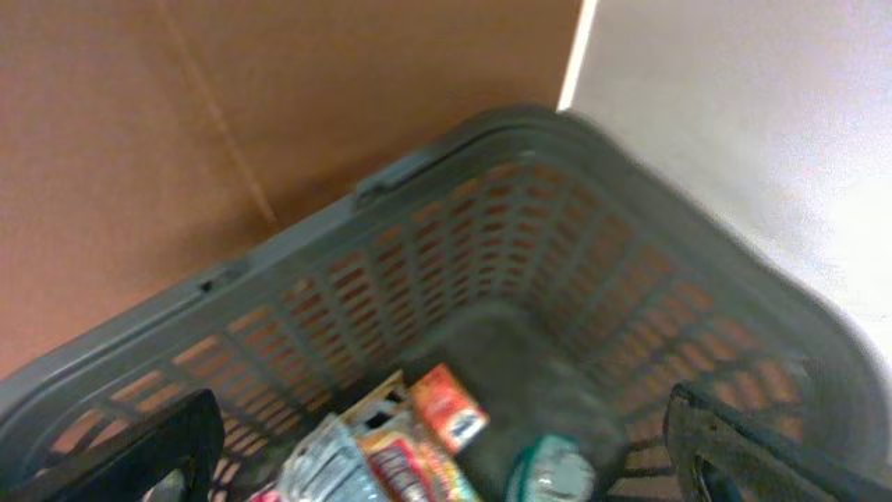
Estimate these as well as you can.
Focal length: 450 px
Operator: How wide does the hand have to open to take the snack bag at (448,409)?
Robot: Just about 1.9 inches.
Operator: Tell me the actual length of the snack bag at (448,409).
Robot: Somewhere around 3.0 inches.
